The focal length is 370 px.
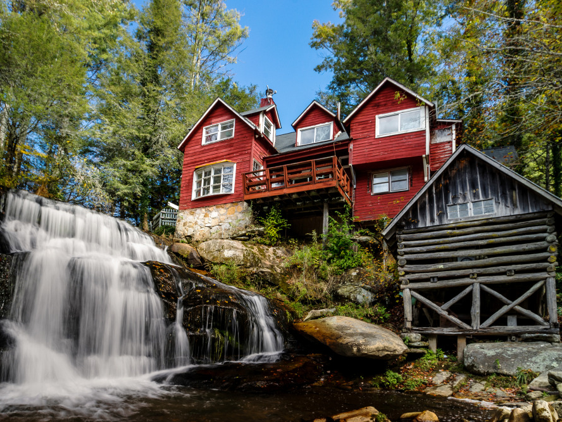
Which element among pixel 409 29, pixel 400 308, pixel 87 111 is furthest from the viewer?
pixel 409 29

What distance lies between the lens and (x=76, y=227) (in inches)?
579

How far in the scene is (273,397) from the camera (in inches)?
297

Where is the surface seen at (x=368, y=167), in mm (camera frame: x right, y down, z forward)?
(4600, -2299, 19564)

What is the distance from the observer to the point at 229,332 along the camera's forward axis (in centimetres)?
1016

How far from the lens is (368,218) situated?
18952 millimetres

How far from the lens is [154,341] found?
9.40 metres

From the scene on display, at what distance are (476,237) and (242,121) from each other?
1451cm

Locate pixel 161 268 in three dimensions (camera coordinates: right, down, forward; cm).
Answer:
(-351, 168, 1072)

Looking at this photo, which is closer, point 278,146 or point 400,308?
point 400,308

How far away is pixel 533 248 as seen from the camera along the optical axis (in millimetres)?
10391

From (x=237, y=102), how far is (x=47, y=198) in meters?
20.9

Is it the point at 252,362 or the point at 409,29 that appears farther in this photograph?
the point at 409,29

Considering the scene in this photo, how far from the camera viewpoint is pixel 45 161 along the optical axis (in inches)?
758

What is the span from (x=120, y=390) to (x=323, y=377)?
4734mm

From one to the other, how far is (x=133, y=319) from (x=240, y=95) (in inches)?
1093

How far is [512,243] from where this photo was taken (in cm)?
1107

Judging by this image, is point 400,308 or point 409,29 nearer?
point 400,308

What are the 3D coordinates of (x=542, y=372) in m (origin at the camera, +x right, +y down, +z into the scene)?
(5.77, 3.56, 8.25)

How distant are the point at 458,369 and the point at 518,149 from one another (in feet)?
50.7

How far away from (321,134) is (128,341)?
16.0 meters

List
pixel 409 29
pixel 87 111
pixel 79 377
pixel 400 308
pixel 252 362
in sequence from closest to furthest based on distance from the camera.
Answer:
pixel 79 377, pixel 252 362, pixel 400 308, pixel 87 111, pixel 409 29

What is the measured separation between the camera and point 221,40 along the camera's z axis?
109 feet
